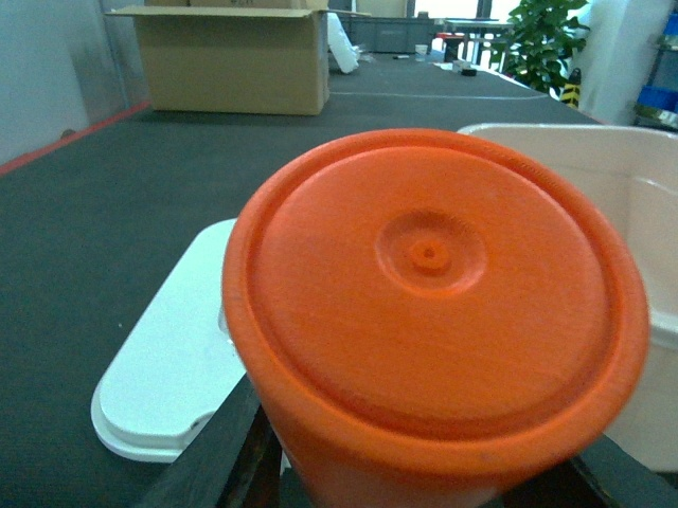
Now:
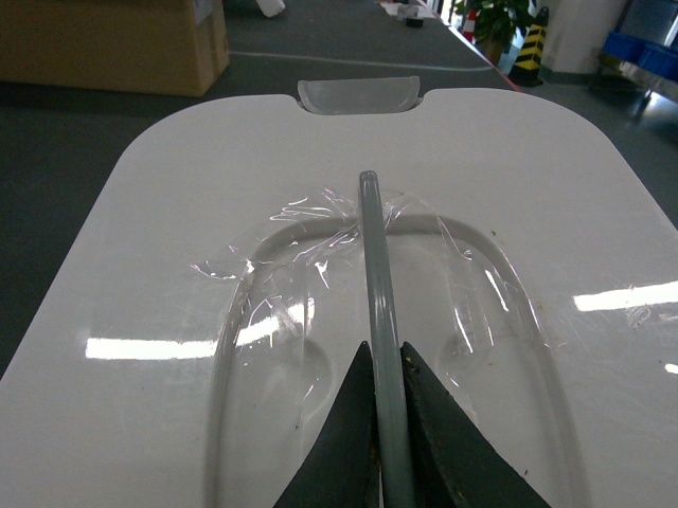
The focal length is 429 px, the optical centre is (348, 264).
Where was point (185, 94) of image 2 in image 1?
[306, 114]
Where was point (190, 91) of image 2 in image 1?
[309, 111]
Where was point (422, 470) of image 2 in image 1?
on the gripper
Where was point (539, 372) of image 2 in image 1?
out of view
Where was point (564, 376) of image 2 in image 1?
out of view
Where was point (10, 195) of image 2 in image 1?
[208, 164]
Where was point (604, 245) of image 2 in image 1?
out of view
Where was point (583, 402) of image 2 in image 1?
out of view
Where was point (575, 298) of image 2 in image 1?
out of view
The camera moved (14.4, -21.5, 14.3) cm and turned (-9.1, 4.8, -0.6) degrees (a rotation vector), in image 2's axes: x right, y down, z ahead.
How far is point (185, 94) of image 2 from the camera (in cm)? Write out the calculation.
Same point in image 1: (306, 114)
Lens distortion: small
Without the rotation = (306, 114) rotated by (9.1, -4.8, 0.6) degrees = (267, 29)
Disparity in x = 267 − 185 = 82 px
Pixels from centre = 267 − 348 = -81 px
Depth = (focal length × move right − pixels from centre × move ahead) / disparity = (429 × 14.4 − (-81) × 14.3) / 82 = (6177.6 − (-1158.3)) / 82 = 7335.9 / 82 = 89.5 cm
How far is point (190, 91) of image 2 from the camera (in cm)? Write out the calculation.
Same point in image 1: (309, 111)
Lens distortion: small
Without the rotation = (309, 111) rotated by (9.1, -4.8, 0.6) degrees = (270, 26)
Disparity in x = 270 − 190 = 80 px
Pixels from centre = 270 − 348 = -78 px
Depth = (focal length × move right − pixels from centre × move ahead) / disparity = (429 × 14.4 − (-78) × 14.3) / 80 = (6177.6 − (-1115.4)) / 80 = 7293 / 80 = 91.2 cm
